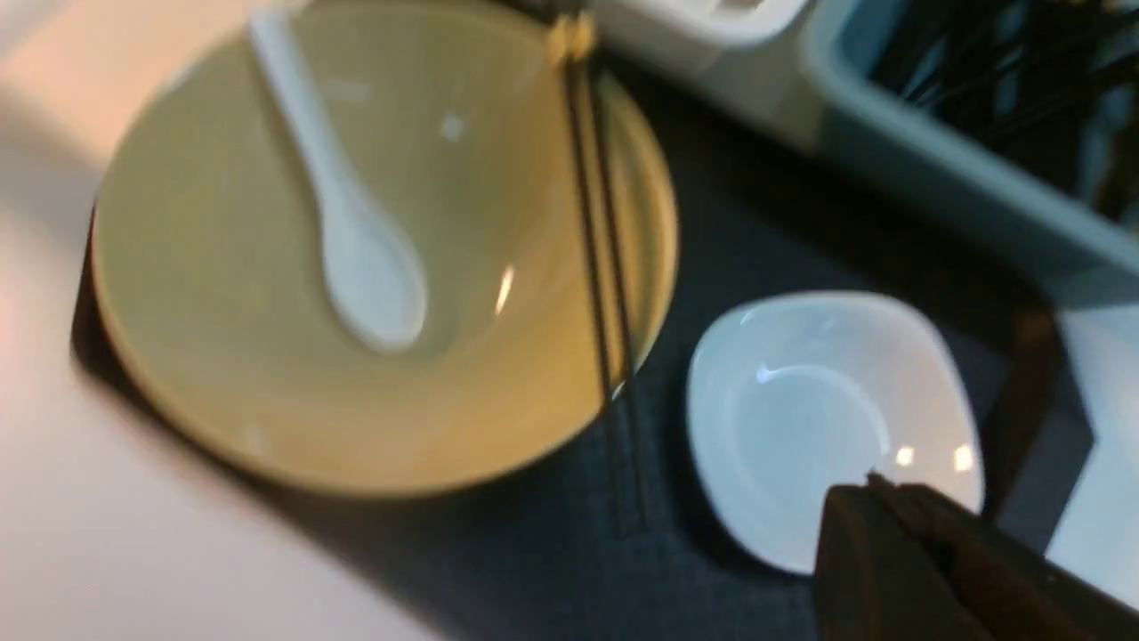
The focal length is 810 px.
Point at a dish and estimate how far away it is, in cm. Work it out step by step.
Position in the image: (800, 418)
Opposite edges: (697, 469), (956, 373)
Size in pixels = √((956 - 697)² + (469 - 373)²) = 276 px
True size ≈ 12.9 cm
Distance = focal length · true size / size in pixels = 810 · 12.9 / 276 = 37.9 cm
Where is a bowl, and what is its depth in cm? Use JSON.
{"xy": [222, 356], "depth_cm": 34.4}
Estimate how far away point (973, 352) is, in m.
0.409
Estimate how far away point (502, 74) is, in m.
0.357
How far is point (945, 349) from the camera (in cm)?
40.8
